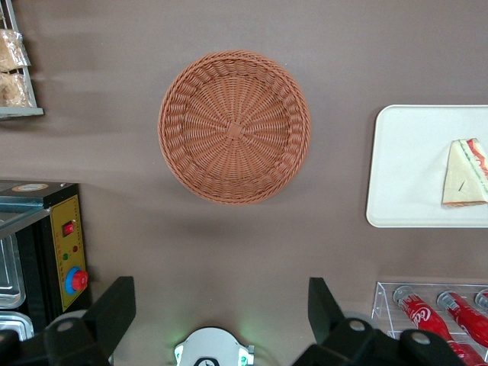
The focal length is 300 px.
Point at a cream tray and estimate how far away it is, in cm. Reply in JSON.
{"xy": [403, 168], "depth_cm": 63.2}
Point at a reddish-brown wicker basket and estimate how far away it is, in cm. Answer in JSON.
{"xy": [235, 126], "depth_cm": 60.5}
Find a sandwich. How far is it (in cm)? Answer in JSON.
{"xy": [465, 175], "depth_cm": 60.4}
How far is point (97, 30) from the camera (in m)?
0.578
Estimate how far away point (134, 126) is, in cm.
62.2
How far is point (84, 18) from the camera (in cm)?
57.3
